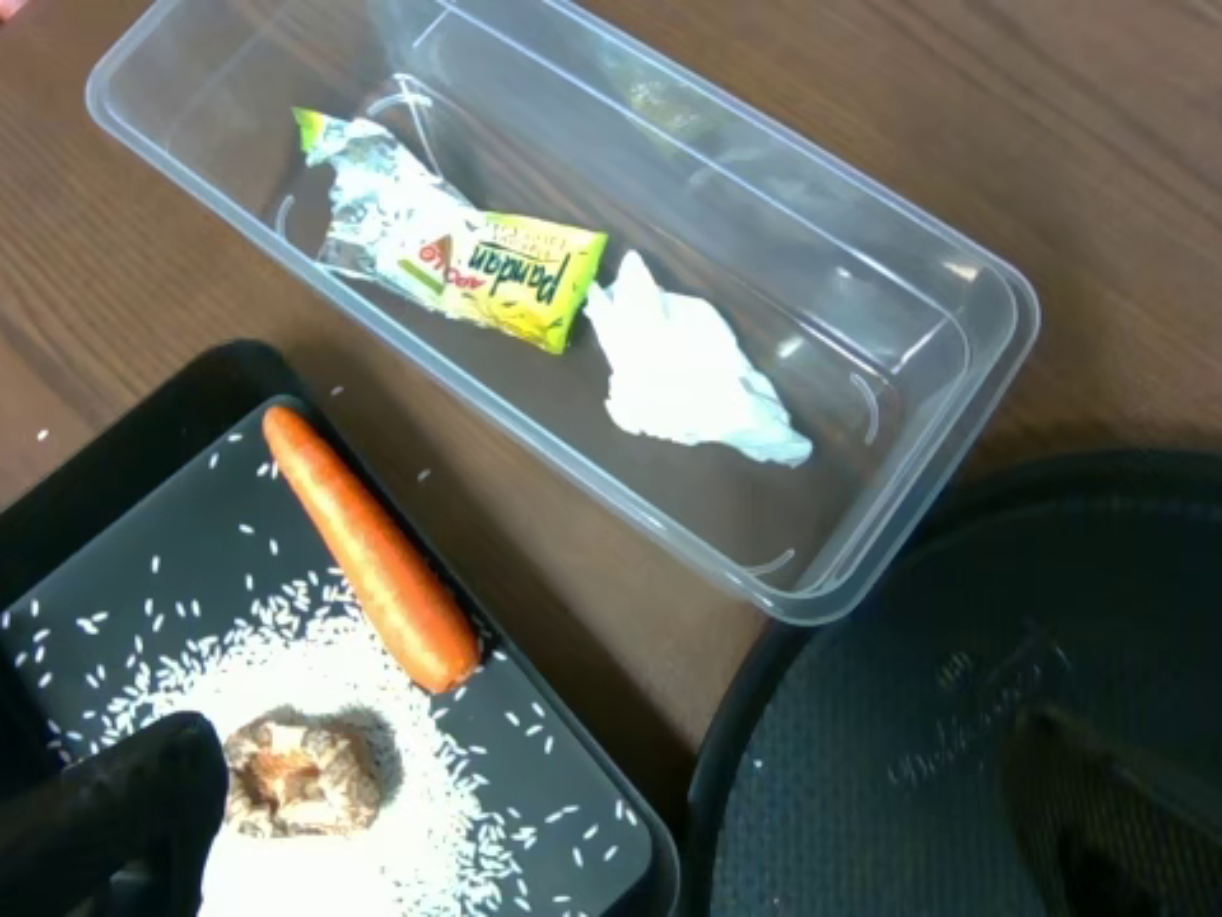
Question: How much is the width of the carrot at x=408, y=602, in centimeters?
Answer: Approx. 2.6 cm.

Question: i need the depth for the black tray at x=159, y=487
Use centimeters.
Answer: Approx. 34.7 cm.

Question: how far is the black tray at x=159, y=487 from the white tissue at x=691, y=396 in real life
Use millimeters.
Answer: Approx. 227 mm.

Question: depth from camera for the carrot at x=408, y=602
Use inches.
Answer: Approx. 12.1 in.

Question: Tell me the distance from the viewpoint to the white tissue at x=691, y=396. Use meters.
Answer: Approx. 0.312 m.

